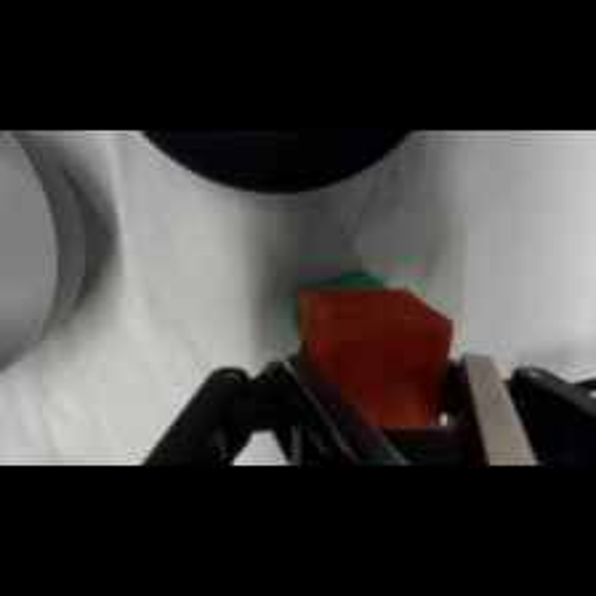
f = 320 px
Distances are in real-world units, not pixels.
Between the point at (x=501, y=291) and the point at (x=573, y=147), the distance is four inches.
As far as I can tell, the point at (x=440, y=307) is nine inches from the camera.
Measured from the camera, the point at (x=97, y=275) is nine inches away.
In the comparison between the point at (x=419, y=349) and the point at (x=206, y=278), the closer to the camera is the point at (x=419, y=349).
The z-distance from the camera to the point at (x=573, y=147) is eight inches.
